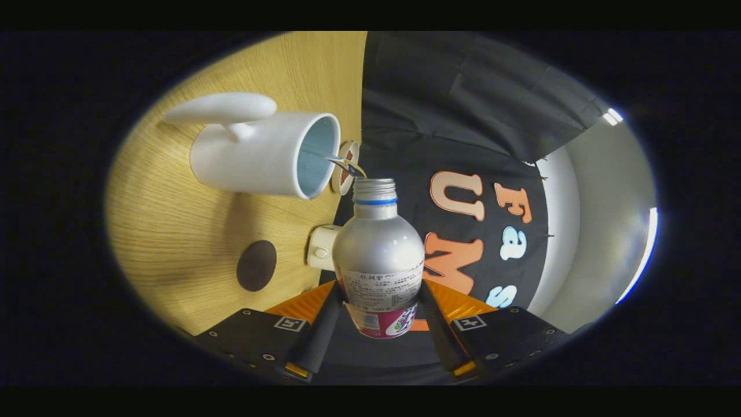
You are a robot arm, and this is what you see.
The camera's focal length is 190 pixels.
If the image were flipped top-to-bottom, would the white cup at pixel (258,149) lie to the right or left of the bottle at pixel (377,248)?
left
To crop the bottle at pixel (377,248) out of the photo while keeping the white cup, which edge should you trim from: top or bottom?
bottom
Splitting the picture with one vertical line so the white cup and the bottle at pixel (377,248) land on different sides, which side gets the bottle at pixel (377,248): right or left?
right
